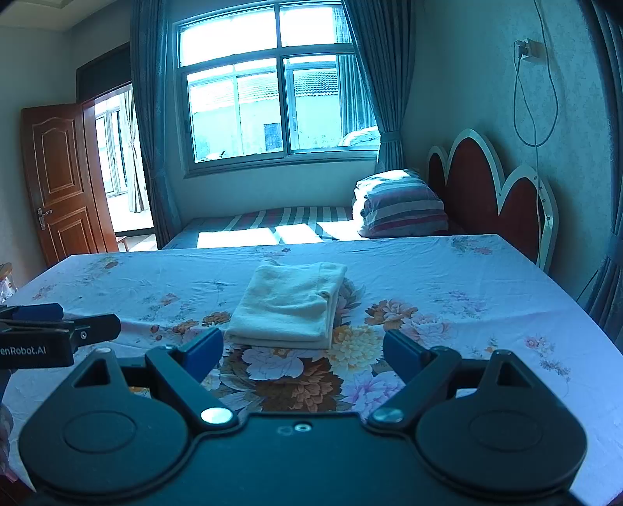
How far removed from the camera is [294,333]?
1.557ft

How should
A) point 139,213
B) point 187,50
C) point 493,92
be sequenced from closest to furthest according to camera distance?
point 493,92 → point 187,50 → point 139,213

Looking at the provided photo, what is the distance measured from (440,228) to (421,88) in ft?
3.927

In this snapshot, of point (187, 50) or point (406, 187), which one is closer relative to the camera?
point (406, 187)

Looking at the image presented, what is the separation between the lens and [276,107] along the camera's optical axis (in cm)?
219.5

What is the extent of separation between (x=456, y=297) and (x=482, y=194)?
42.07 inches

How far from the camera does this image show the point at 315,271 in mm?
649

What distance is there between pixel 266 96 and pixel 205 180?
2.941 feet

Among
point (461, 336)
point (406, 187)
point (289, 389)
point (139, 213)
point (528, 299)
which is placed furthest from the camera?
point (139, 213)

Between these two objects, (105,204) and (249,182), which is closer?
(249,182)

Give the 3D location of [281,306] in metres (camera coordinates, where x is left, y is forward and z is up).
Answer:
(0.044, 0.547, -0.080)

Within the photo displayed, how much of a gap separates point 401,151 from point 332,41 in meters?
1.113

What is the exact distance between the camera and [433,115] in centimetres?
188.9

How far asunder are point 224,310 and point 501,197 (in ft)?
4.245

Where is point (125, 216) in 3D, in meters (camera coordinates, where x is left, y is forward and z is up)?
(2.759, 3.821, 0.751)

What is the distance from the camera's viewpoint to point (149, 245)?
3428 mm

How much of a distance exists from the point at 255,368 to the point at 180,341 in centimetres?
17.5

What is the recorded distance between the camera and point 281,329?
484mm

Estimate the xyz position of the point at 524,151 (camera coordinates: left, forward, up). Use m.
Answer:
(-1.001, 0.963, 0.515)

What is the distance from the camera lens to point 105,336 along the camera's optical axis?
0.157m

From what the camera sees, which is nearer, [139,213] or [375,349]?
[375,349]

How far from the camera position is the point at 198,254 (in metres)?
0.911

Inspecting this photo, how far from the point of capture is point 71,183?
2.026 m
